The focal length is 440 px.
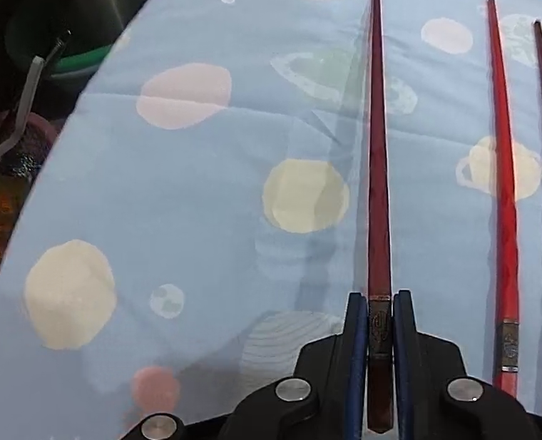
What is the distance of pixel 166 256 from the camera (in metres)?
0.173

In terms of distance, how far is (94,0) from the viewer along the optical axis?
1.553 feet

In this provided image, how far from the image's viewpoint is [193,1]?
9.61 inches

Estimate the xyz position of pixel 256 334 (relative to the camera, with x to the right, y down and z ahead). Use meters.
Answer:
(-0.006, 0.041, 0.155)

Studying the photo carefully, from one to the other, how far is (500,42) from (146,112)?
194 mm

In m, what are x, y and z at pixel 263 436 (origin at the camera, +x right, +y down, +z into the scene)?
(-0.003, 0.037, 0.070)

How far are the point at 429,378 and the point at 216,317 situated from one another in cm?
9.2

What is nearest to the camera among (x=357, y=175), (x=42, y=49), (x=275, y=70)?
(x=357, y=175)

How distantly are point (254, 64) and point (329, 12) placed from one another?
2.26 inches

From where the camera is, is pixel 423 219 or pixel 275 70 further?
pixel 275 70

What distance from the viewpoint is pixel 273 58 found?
0.213 metres

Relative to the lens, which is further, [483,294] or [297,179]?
[297,179]

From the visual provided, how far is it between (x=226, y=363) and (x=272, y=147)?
9.2cm

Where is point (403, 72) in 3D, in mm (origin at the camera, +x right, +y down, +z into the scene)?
(64, -73, 201)

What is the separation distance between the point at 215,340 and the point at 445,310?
85mm

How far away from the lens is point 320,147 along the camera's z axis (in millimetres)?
186

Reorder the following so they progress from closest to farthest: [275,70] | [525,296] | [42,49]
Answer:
[525,296] → [275,70] → [42,49]

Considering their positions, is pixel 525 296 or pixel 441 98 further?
pixel 441 98

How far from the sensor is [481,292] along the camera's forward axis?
150 millimetres

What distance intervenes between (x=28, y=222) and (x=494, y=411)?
7.94 inches

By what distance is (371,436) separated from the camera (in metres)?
0.134

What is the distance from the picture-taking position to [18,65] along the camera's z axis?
486mm

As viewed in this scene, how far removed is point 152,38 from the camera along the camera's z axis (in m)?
0.232
